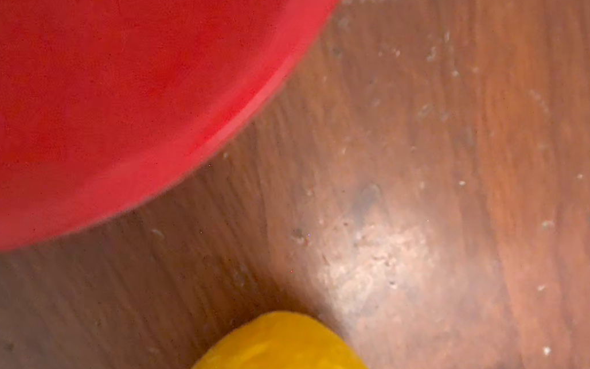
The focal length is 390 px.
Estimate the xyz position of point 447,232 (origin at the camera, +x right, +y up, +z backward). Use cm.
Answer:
(4.2, -1.3, -10.7)

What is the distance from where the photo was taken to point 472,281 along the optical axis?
112 millimetres

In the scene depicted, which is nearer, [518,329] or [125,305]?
[125,305]

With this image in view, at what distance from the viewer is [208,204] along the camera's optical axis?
9.4cm

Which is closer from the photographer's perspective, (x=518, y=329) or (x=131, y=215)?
(x=131, y=215)

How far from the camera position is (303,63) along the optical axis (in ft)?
0.30

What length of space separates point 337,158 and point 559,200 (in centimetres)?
6.6

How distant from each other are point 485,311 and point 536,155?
44 mm

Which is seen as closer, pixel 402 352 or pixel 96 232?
pixel 96 232

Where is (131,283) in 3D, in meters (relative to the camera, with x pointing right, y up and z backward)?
(-0.041, -0.023, -0.093)

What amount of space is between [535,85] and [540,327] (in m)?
0.07

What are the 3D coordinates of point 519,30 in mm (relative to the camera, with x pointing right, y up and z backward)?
(54, 35, -101)

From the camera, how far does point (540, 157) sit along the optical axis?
108 mm

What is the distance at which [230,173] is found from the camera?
0.09 m

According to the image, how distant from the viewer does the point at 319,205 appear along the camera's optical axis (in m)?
0.10

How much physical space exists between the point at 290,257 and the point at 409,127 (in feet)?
0.14

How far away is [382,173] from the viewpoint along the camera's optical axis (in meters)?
0.10

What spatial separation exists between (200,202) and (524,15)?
89 mm

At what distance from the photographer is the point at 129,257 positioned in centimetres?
9.2

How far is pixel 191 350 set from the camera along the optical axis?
0.326 ft

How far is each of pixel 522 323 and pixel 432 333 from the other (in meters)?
0.03
